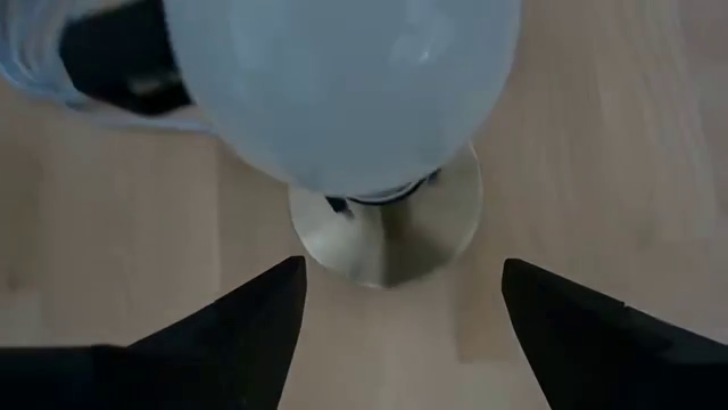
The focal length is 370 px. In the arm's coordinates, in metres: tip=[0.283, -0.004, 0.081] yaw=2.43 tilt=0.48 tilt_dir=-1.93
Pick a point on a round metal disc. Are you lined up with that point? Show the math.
Round metal disc: pixel (382, 244)
Going straight down, the gripper lands at: (416, 256)
Gap right in the image ≈ -0.019 m
Gap up in the image ≈ 0.006 m
Image right, in the arm's axes = (cos(yaw), sin(yaw)) = (cos(2.43), sin(2.43)) = (-0.757, 0.653)
Image up, in the arm's axes = (-sin(yaw), cos(yaw)) = (-0.653, -0.757)
Move = gap right × image right + gap up × image up = -0.019 × (-0.757, 0.653) + 0.006 × (-0.653, -0.757) = (0.010, -0.017) m
New position = tip + move = (0.283, -0.004) + (0.010, -0.017) = (0.293, -0.021) m
Length of the move = √(0.010² + (-0.017)²) = 0.01972 m
Lined up (within 0.02 m)? 0.01972 < 0.02, so yes
